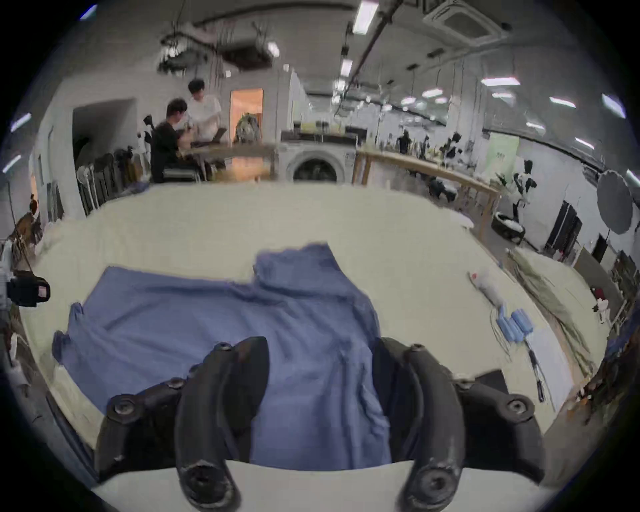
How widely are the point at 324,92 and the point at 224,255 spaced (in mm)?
8316

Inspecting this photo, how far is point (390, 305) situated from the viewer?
0.326 metres

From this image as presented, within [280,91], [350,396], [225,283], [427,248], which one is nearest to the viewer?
[350,396]

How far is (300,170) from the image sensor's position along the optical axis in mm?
1400

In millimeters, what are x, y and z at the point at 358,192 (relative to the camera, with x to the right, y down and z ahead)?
(190, -309, 881)

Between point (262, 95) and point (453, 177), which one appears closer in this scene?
point (453, 177)

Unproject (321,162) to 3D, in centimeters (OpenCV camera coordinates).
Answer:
(1.2, -72.5, 135.7)

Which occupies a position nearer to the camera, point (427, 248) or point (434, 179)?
point (427, 248)

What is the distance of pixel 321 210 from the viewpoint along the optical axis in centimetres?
64.7

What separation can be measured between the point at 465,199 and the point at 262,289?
5.209 metres

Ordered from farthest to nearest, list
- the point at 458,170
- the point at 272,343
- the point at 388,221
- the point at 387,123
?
the point at 387,123
the point at 458,170
the point at 388,221
the point at 272,343

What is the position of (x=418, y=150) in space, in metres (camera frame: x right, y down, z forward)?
(3.456, -3.675, 5.385)

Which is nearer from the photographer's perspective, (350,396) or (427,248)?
(350,396)

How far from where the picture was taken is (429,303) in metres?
0.333

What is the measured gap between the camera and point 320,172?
1.411m

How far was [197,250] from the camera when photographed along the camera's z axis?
40.4 centimetres

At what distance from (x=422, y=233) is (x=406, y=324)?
40.7 cm

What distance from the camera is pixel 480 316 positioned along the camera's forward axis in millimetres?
298

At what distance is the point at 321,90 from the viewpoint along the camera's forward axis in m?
5.582

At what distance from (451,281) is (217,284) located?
51.5 cm

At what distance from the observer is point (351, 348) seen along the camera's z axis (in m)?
0.242

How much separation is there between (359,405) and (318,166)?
1.489 metres

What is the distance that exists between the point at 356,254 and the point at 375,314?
0.186m
